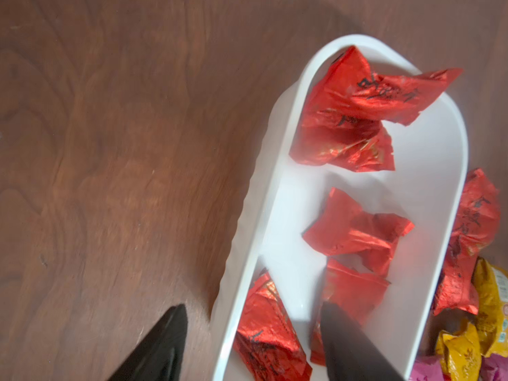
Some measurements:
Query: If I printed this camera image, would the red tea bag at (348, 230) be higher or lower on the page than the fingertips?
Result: Higher.
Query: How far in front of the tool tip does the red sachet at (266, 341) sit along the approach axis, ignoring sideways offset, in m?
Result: 0.04 metres.
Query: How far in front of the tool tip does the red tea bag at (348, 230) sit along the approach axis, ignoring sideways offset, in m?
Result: 0.10 metres.
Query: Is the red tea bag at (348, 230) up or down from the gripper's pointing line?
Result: Down.
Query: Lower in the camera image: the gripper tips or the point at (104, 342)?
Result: The point at (104, 342).
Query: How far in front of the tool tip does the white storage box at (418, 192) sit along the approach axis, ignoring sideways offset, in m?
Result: 0.12 metres.
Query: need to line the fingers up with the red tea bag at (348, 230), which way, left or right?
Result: Right.
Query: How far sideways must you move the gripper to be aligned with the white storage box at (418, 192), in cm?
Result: 15 centimetres to the right.
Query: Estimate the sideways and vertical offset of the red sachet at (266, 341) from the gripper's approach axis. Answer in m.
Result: 0.01 metres to the right, 0.10 metres down.
